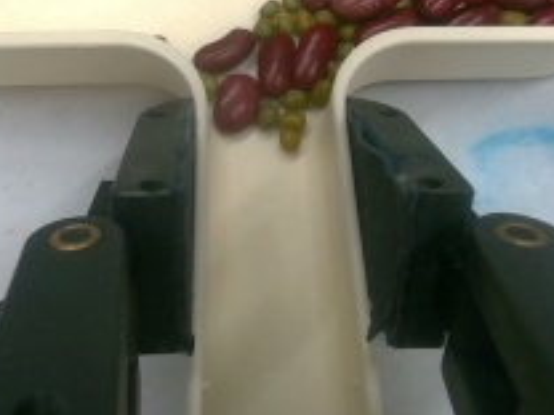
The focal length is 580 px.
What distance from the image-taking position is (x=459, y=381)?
0.074m

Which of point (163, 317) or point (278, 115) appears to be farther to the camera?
point (278, 115)

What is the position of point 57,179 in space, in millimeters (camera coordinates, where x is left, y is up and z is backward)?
(45, 6, -115)

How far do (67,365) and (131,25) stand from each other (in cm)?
8.5

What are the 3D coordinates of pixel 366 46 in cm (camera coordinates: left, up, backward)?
(-1.5, 2.7, -9.9)

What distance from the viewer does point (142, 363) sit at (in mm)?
98

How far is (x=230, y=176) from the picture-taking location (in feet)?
0.342

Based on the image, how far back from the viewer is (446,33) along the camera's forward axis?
98 millimetres

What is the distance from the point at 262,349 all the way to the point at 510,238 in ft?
0.146

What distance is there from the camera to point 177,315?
75 millimetres

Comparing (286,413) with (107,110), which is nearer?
(286,413)

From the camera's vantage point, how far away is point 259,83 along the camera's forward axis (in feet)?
0.351

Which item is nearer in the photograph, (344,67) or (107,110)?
(344,67)

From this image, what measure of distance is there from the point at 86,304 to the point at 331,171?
54 millimetres

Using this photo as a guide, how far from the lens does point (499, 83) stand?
12.6 centimetres

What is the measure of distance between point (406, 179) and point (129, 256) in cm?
3.6

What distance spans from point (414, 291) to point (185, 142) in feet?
0.124

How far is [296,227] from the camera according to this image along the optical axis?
0.102 m

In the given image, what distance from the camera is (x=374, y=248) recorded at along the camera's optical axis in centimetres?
8.4

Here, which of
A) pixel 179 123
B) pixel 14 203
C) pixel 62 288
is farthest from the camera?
pixel 14 203

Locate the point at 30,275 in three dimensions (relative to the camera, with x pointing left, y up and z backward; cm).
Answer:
(2.6, -0.7, -6.1)

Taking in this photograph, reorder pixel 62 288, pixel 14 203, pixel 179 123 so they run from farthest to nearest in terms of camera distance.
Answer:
pixel 14 203
pixel 179 123
pixel 62 288
